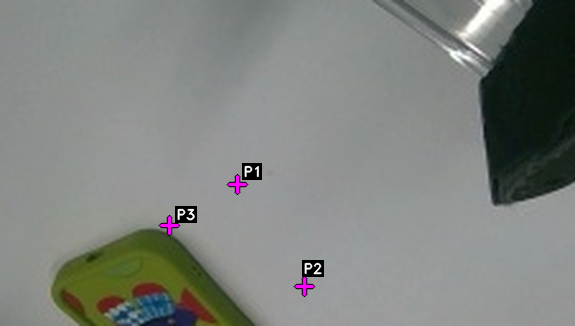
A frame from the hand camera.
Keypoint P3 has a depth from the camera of 24 centimetres.
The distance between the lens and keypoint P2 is 25 centimetres.
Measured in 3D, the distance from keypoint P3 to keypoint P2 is 7 centimetres.
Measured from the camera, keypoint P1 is 22 centimetres away.
